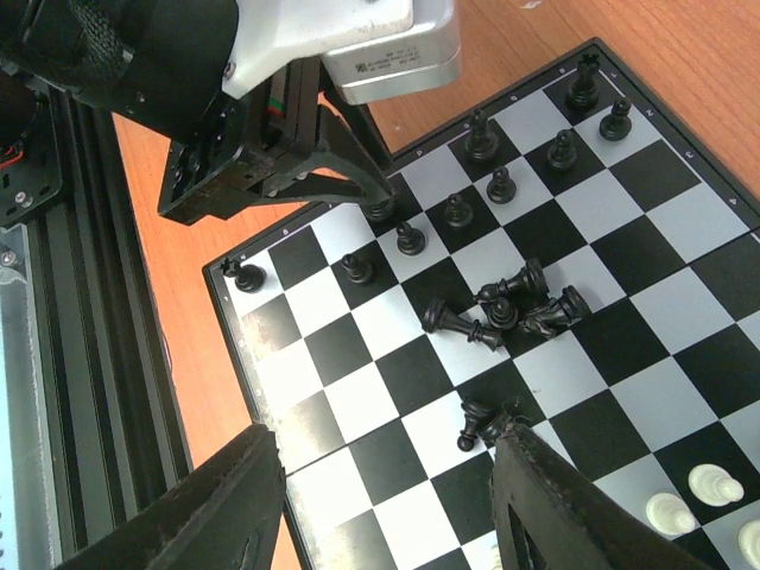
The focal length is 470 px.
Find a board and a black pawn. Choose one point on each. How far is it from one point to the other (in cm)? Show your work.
Board: at (643, 392), depth ≈ 20.9 cm
Black pawn: at (615, 125), depth ≈ 24.3 cm
Gap across the image ≈ 13.3 cm
Depth gap = 24.3 - 20.9 = 3.4 cm
Distance = sqrt(gap across the image^2 + depth gap^2) = sqrt(13.3^2 + 3.4^2) = 13.7 cm
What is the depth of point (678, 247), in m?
0.224
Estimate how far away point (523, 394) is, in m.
0.223
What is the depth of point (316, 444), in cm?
24.4
